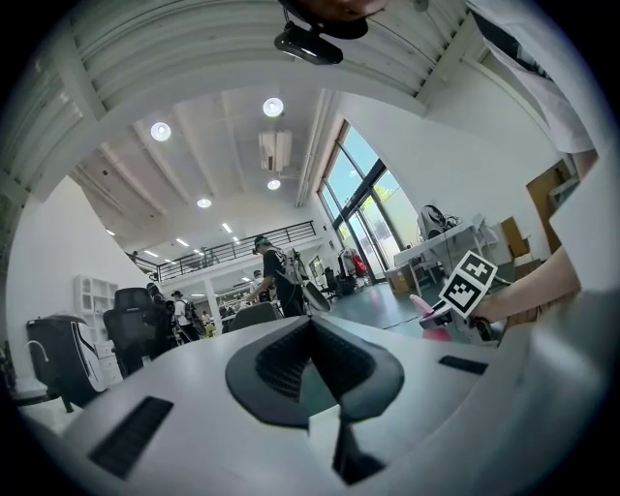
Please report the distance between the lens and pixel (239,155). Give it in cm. 477.8 cm.
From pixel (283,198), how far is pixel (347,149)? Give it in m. 4.124 m.
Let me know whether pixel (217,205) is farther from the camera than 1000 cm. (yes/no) No.
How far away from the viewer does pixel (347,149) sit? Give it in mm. 3846 mm.
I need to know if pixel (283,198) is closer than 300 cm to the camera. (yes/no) No.
